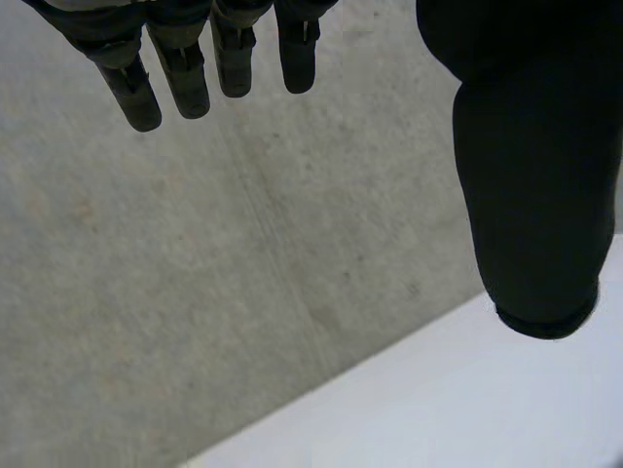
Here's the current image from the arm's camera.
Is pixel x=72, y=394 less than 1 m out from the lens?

Yes.

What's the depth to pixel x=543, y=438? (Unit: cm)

About 34.2 cm.

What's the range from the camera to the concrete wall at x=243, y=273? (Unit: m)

Close to 0.629 m.

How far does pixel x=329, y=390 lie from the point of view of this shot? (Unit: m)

I'd estimate 0.617 m.

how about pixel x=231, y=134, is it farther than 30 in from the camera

No.

